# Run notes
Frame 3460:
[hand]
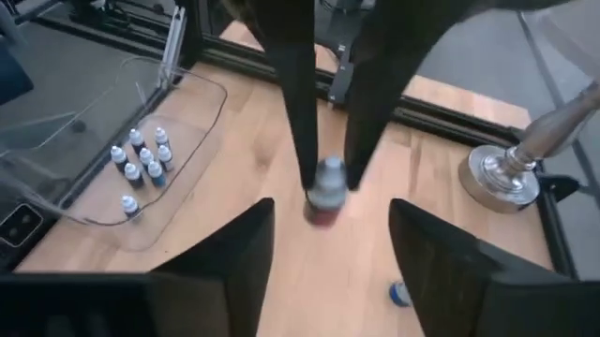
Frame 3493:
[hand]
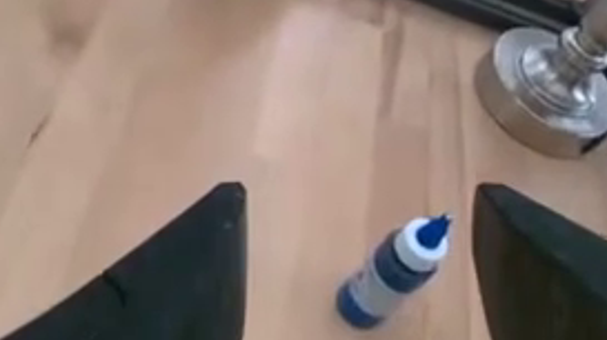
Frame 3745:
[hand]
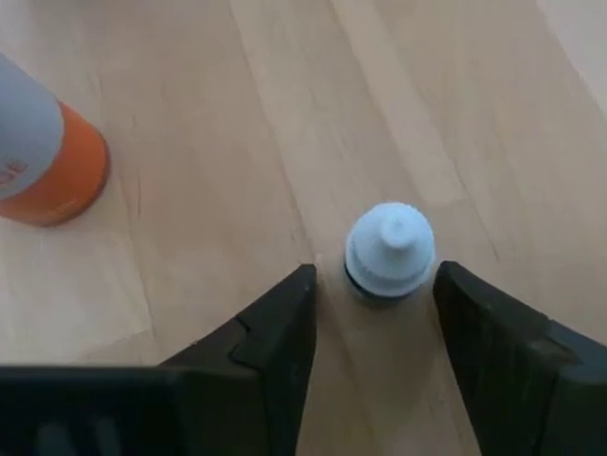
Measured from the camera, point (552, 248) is 9.1 cm away.
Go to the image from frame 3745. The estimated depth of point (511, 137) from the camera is 9.8 cm.
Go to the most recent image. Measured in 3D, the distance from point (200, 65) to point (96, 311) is 6.8 cm.
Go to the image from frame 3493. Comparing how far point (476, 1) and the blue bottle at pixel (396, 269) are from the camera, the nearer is the blue bottle at pixel (396, 269).
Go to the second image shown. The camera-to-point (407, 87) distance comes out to 63.1 cm.
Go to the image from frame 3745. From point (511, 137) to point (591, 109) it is 2.2 cm.
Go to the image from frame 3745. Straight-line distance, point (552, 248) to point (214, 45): 10.2 cm.
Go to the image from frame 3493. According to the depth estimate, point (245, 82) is 56.8 cm from the camera.
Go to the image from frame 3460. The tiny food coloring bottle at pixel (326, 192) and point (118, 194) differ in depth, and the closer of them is the tiny food coloring bottle at pixel (326, 192).
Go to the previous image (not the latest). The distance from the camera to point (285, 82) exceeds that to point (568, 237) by 49.6 cm.
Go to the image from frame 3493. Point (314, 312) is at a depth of 48.0 cm.
